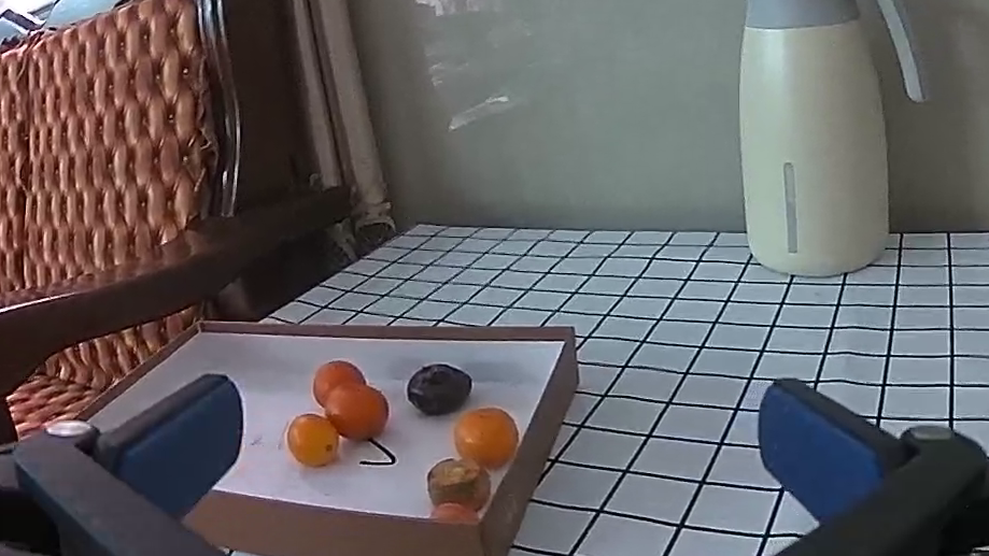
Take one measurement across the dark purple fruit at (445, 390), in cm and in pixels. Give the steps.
Actual span: about 4.6 cm
Endpoints: (406, 390), (471, 390)
Span in pixels = 471 - 406 = 65 px
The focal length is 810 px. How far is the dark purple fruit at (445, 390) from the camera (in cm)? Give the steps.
Distance from the camera = focal length * actual span / span in pixels = 810 * 4.6 / 65 = 57.3 cm
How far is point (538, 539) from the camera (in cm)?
41.2
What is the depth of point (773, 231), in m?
0.678
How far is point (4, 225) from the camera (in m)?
1.168
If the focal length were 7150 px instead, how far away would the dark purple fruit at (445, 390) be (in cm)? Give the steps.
Distance from the camera = focal length * actual span / span in pixels = 7150 * 4.6 / 65 = 506.0 cm
